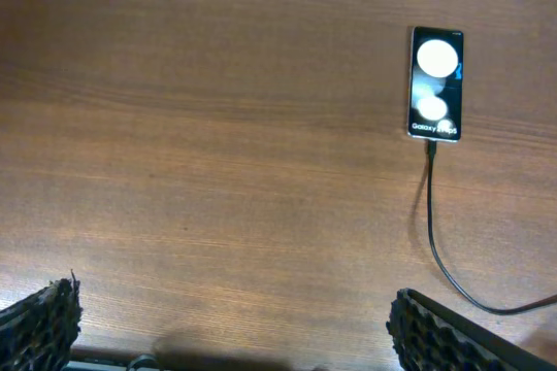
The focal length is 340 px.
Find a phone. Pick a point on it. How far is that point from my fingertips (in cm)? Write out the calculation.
Where the fingertips would meet: at (238, 304), depth: about 9.5 cm
Phone: at (437, 44), depth: about 46.9 cm
Ahead = object depth - fingertip depth = 46.9 - 9.5 = 37.4 cm
Right of the fingertips: about 27.8 cm
Down from the fingertips: about -23.3 cm
Distance = sqrt(ahead^2 + right^2 + down^2) = sqrt(37.4^2 + 27.8^2 + (-23.3)^2) = 52.1 cm
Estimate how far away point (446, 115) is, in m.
0.451
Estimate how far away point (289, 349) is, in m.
0.408
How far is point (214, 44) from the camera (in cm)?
47.6
